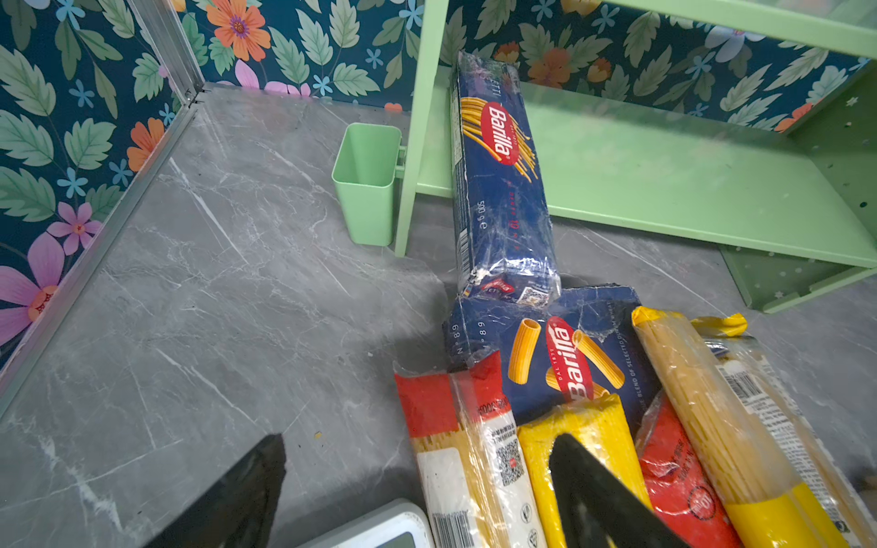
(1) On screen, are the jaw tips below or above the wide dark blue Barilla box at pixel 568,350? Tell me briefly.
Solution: The jaw tips appear below the wide dark blue Barilla box at pixel 568,350 in the 2D image.
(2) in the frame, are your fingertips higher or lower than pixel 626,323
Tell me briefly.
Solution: The fingertips are lower in the frame.
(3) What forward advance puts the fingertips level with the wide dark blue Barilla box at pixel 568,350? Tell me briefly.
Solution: Close to 6.5 inches.
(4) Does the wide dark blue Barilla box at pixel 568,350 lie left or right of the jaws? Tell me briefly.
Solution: Right, that's it.
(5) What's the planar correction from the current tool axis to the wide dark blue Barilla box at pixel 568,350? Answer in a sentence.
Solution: Shift 5.6 inches right and 3.9 inches down.
